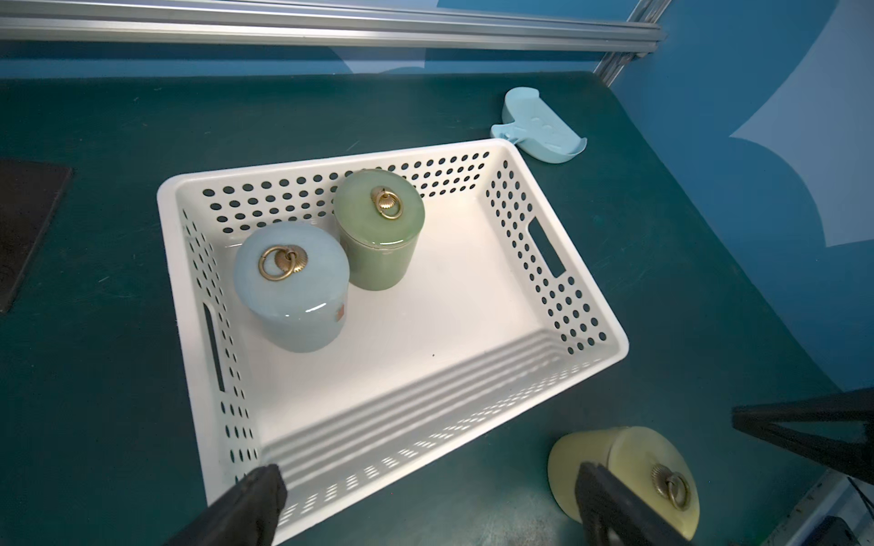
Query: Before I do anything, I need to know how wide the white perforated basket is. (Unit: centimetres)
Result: 33.3 centimeters.
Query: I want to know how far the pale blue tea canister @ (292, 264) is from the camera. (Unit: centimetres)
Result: 21.2 centimeters.
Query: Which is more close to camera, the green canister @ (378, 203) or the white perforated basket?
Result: The green canister.
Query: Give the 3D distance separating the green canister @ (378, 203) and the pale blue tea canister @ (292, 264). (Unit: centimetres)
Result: 8.1 centimeters.
